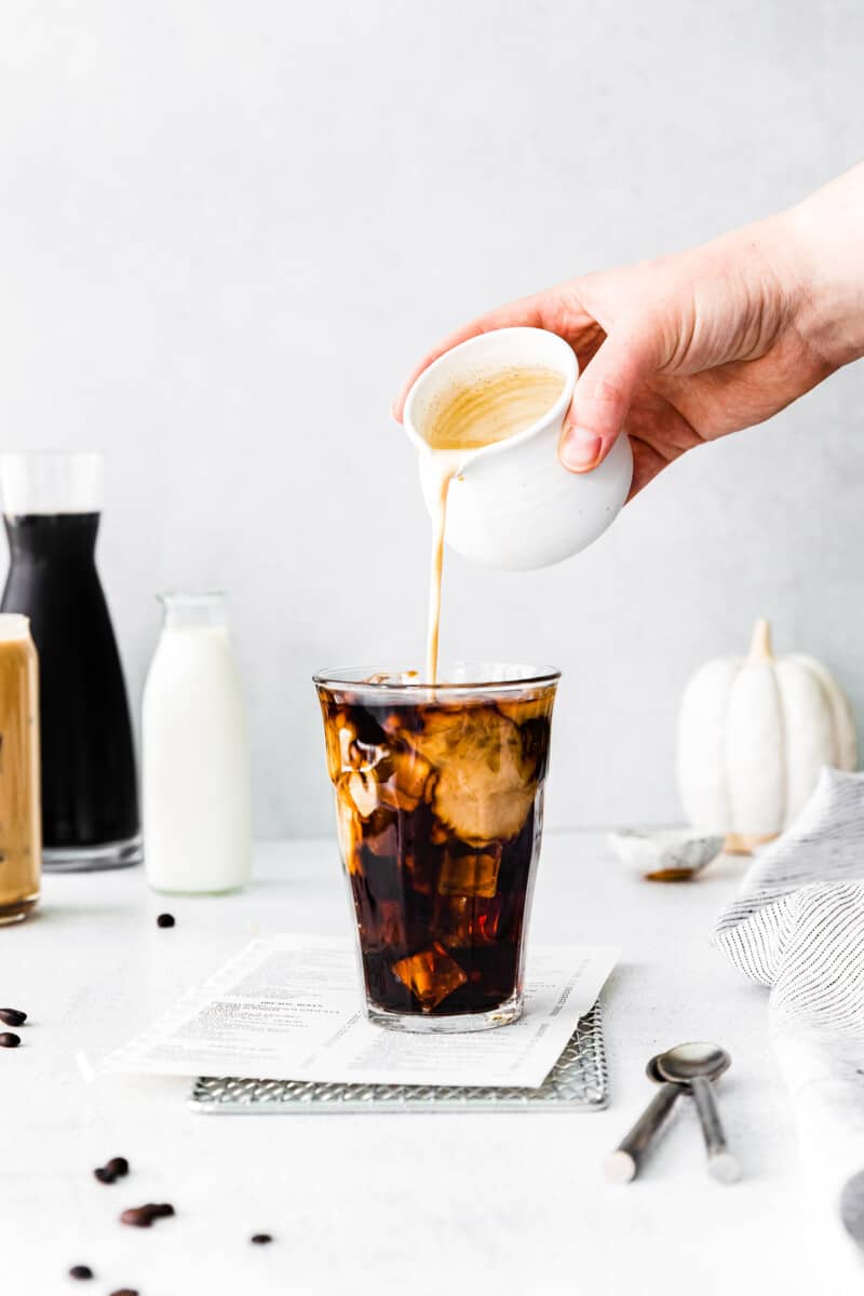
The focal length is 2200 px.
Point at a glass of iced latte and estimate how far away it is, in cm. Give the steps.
Pixel: (440, 834)
Endpoints: (442, 673), (442, 1030)
Apparent size = 1030 - 673 = 357 px
True size ≈ 12.8 cm
Distance from the camera = focal length × true size / apparent size = 2200 × 12.8 / 357 = 78.9 cm
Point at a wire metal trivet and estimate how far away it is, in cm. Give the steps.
Pixel: (322, 1096)
Endpoints: (189, 1104), (605, 1074)
Apparent size = √((605 - 189)² + (1104 - 1074)²) = 417 px
True size ≈ 13.8 cm
Distance from the camera = focal length × true size / apparent size = 2200 × 13.8 / 417 = 72.8 cm
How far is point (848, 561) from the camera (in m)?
1.19
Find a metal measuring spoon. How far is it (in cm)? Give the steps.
Pixel: (699, 1083)
Endpoints: (687, 1043), (729, 1182)
Apparent size = √((729 - 687)² + (1182 - 1043)²) = 145 px
True size ≈ 4.9 cm
Distance from the camera = focal length × true size / apparent size = 2200 × 4.9 / 145 = 74.3 cm
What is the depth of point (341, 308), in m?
1.16
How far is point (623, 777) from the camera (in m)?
1.19
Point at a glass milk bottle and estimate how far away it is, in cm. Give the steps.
Pixel: (196, 754)
Endpoints: (190, 594), (199, 889)
Apparent size = √((199 - 190)² + (889 - 594)²) = 295 px
True size ≈ 14.0 cm
Distance from the camera = focal length × true size / apparent size = 2200 × 14.0 / 295 = 104.4 cm
